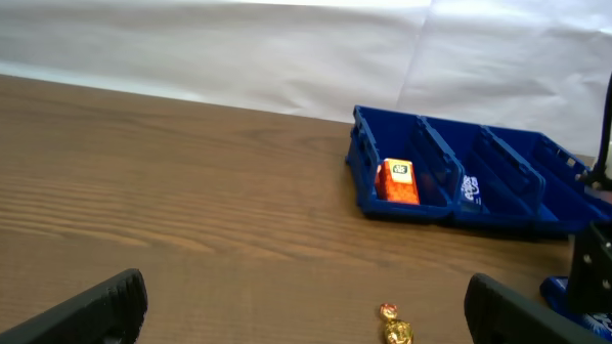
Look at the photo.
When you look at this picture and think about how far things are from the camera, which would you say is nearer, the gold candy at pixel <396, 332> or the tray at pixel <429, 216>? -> The gold candy
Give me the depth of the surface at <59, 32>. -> 53.8 cm
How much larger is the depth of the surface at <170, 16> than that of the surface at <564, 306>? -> 21.8 cm
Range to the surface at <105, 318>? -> 8.3 cm
